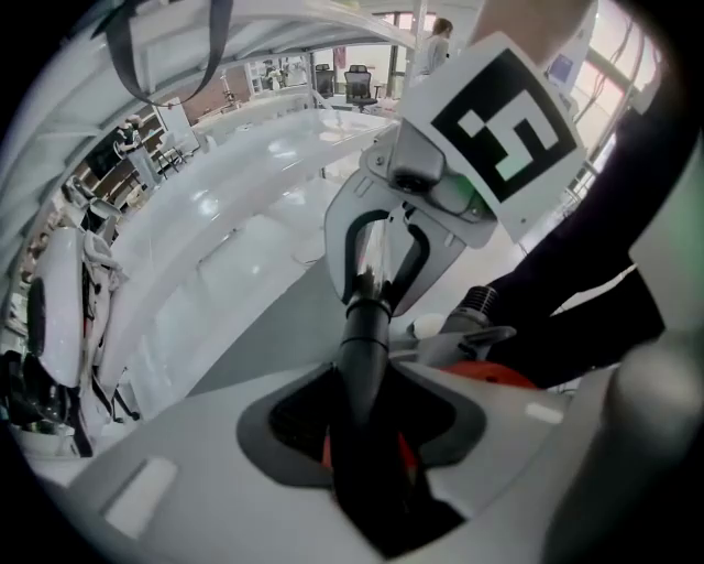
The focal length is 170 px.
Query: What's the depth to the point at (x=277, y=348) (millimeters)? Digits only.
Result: 493
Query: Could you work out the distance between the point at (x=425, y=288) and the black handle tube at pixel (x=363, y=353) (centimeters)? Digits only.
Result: 7.3
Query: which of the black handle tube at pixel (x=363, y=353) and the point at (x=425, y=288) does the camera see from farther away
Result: point at (x=425, y=288)
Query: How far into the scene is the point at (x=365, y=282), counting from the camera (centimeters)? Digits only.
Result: 13.8
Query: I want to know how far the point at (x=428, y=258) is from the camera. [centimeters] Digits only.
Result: 11.7
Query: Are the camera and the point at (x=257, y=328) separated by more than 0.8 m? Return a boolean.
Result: false
